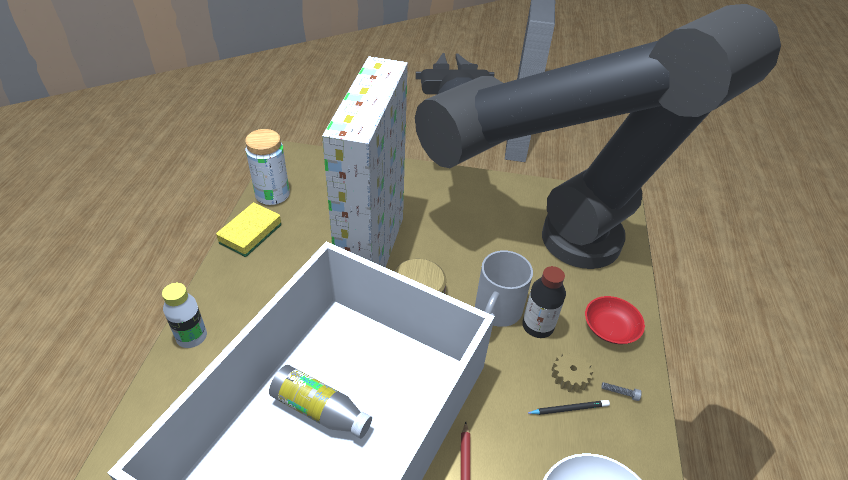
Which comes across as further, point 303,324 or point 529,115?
point 303,324

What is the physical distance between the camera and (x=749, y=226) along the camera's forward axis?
248.7 centimetres

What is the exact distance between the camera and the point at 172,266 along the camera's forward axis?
218.2 cm

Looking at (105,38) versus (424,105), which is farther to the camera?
(105,38)

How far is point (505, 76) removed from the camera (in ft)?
10.686

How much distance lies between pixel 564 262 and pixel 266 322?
49.9 centimetres

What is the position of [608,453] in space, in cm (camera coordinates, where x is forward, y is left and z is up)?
(76.1, -23.7, -27.4)

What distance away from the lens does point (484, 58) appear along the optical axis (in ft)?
11.113

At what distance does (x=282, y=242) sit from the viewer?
99.6cm

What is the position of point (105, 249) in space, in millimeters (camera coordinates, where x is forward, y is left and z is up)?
(2225, 1197, -36)

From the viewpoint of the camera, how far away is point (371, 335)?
86.9cm

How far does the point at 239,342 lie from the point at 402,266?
11.63 inches

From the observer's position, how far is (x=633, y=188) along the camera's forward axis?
0.872m

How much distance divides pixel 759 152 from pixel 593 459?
2664mm

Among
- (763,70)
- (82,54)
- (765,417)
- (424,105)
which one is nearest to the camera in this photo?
(763,70)

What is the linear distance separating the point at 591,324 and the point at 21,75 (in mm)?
3009

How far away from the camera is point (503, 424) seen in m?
0.782
